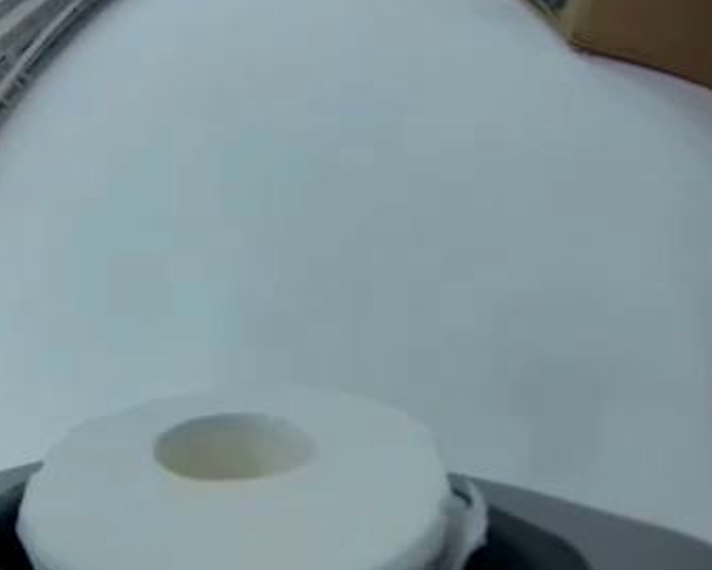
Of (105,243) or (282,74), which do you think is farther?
(282,74)

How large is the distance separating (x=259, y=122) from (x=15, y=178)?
77.4cm

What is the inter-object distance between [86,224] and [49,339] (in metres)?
0.21

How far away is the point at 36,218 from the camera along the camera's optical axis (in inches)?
16.64

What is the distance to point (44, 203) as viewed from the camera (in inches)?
17.32

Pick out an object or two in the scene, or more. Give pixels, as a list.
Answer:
- roll (236,535)

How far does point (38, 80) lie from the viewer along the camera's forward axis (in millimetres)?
898

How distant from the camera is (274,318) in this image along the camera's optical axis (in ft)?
1.02

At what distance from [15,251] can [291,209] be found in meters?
0.59

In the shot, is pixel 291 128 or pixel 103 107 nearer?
pixel 291 128

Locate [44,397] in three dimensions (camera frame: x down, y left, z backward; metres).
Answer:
(0.150, 0.398, -0.263)

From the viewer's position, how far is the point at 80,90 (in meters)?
0.67

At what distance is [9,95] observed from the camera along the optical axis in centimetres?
86.9

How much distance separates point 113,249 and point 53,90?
1.13 meters

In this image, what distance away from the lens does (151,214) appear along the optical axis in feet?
1.25

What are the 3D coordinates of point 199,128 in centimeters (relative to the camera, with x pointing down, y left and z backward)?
(-27.0, 24.1, -45.4)

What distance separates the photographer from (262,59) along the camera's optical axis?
52.9 cm

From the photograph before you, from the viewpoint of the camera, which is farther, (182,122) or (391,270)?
(182,122)
